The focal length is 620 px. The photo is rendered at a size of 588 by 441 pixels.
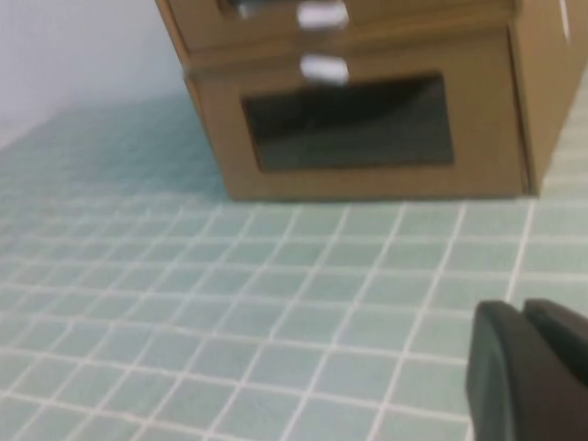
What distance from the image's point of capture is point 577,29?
594 mm

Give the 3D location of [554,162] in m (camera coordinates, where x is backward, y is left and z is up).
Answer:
(-0.515, -0.209, 0.047)

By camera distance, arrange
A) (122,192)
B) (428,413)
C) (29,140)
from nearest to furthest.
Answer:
(428,413)
(122,192)
(29,140)

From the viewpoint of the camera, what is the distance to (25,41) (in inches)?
43.32

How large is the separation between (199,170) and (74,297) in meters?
0.23

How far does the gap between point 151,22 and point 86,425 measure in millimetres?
723

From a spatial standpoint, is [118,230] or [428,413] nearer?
[428,413]

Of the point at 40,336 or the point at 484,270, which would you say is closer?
the point at 484,270

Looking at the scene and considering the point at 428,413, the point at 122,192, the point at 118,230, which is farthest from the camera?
the point at 122,192

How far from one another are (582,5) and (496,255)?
319mm

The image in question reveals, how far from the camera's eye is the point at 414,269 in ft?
1.46

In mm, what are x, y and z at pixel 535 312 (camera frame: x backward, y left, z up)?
(-107, -41, -15)

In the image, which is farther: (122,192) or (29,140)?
(29,140)

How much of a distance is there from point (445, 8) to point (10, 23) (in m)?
0.92

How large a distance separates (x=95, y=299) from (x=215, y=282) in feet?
0.38

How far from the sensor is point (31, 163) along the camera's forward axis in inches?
37.51

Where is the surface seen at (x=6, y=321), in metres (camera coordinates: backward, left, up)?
(-0.554, 0.256, -0.090)

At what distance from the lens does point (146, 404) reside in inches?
15.89

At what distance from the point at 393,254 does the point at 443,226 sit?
47 millimetres

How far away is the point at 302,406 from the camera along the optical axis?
1.190 feet

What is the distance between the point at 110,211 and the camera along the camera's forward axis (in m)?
0.70

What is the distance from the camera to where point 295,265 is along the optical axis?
0.49 m

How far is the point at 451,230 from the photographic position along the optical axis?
1.554 ft
